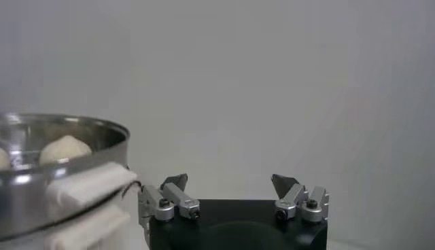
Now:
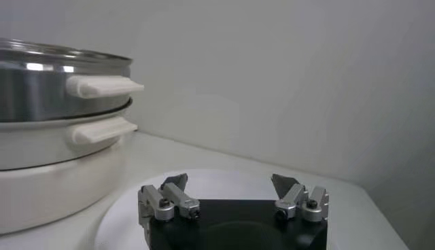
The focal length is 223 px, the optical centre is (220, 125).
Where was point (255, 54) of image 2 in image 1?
[261, 111]
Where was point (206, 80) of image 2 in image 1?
[211, 137]
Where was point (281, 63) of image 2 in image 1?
[289, 120]
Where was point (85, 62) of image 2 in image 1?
[69, 163]
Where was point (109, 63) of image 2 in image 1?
[98, 154]
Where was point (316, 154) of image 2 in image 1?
[335, 218]
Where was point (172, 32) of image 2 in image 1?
[176, 88]
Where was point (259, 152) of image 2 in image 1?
hidden
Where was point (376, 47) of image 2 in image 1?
[395, 103]
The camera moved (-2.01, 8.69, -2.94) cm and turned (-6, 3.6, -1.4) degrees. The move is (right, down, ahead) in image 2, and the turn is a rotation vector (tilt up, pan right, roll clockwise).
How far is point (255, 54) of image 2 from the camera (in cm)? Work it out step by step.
In image 1: (261, 111)
Lens distortion: small
Corrected for the turn = (261, 111) rotated by (6, -3.6, 1.4) degrees = (248, 88)
Disparity in y = 88 - 54 = 34 px
Pixels from centre = 88 - 125 = -37 px
Depth = (focal length * move down - pixels from centre * move ahead) / disparity = (223 * 8.69 - (-37) * (-2.94)) / 34 = (1937.87 - 108.78) / 34 = 1829.09 / 34 = 53.8 cm
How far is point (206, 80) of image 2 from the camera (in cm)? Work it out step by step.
In image 1: (211, 137)
Lens distortion: small
Corrected for the turn = (211, 137) rotated by (6, -3.6, 1.4) degrees = (197, 113)
Disparity in y = 113 - 80 = 33 px
Pixels from centre = 113 - 125 = -12 px
Depth = (focal length * move down - pixels from centre * move ahead) / disparity = (223 * 8.69 - (-12) * (-2.94)) / 33 = (1937.87 - 35.28) / 33 = 1902.59 / 33 = 57.7 cm
